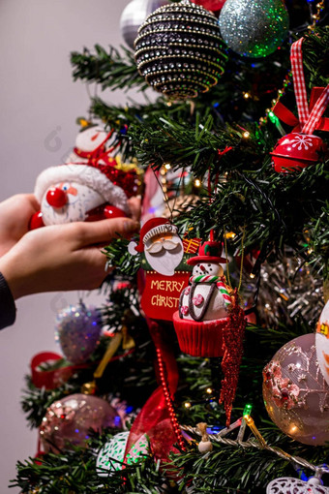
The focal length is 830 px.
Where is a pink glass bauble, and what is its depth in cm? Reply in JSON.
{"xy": [75, 421], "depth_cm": 73.6}
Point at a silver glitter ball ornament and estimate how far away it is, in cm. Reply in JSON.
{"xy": [77, 331], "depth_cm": 80.5}
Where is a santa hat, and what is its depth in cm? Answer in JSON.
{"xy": [92, 179], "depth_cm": 70.1}
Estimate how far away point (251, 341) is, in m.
0.60
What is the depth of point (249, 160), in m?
0.60
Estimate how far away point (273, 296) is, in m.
0.74
